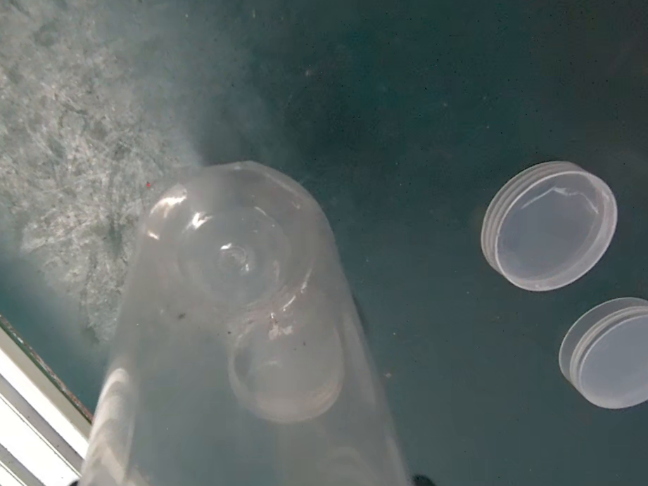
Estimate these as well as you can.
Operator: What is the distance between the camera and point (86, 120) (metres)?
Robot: 0.180 m from the camera.
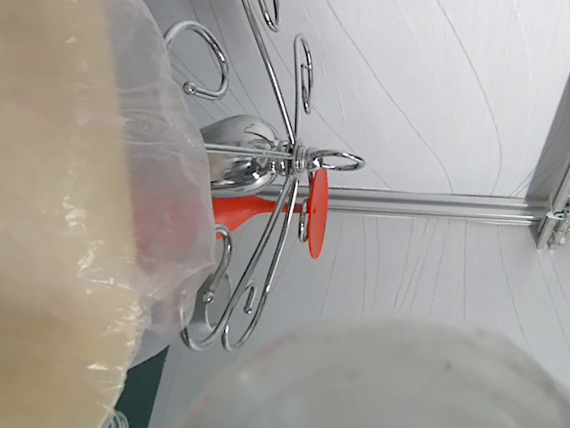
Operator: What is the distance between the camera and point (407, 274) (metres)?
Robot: 0.878 m from the camera.
